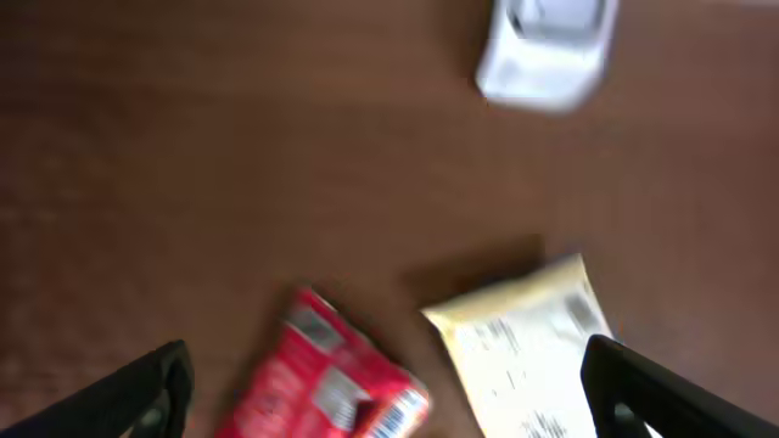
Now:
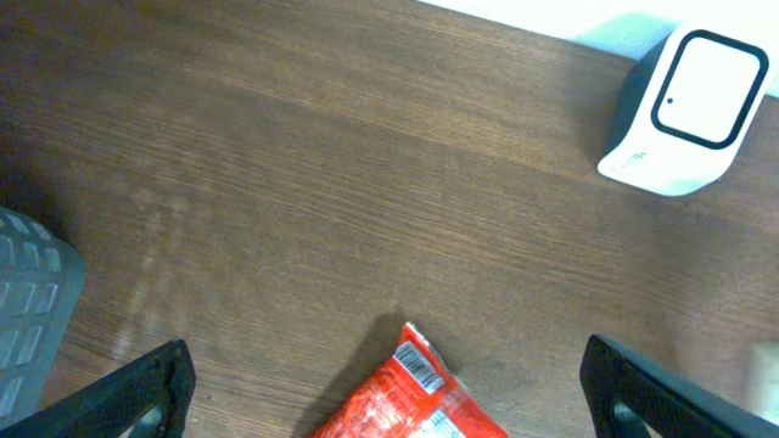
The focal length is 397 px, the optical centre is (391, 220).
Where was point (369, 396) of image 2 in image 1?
[271, 370]
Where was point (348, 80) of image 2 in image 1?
[207, 53]
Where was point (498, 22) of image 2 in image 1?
out of view
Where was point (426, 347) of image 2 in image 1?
[327, 308]
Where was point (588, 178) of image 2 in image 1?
[474, 107]
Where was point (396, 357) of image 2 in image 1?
[293, 324]
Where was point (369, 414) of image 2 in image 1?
[274, 388]
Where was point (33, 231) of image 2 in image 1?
out of view
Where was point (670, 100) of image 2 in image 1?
out of view
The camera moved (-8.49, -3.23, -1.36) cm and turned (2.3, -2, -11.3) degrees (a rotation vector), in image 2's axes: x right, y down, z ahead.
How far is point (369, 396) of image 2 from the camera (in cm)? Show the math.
Same point in image 1: (271, 370)
Lens distortion: small
Corrected for the turn = (271, 370) rotated by (-2.3, 2, 11.3) degrees = (256, 361)
Parallax in x = 256 - 369 = -113 px
Pixels from centre = 256 - 391 = -135 px
Depth = (focal length * move right - pixels from centre * move ahead) / parallax = (397 * (-8.49) - (-135) * (-1.36)) / (-113) = (-3370.53 - 183.6) / (-113) = -3554.13 / (-113) = 31.5 cm
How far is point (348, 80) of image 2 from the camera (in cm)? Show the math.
Same point in image 1: (207, 53)
Lens distortion: small
Corrected for the turn = (207, 53) rotated by (-2.3, 2, 11.3) degrees = (260, 43)
Parallax in x = 260 - 348 = -88 px
Pixels from centre = 260 - 391 = -131 px
Depth = (focal length * move right - pixels from centre * move ahead) / parallax = (397 * (-8.49) - (-131) * (-1.36)) / (-88) = (-3370.53 - 178.16) / (-88) = -3548.69 / (-88) = 40.3 cm
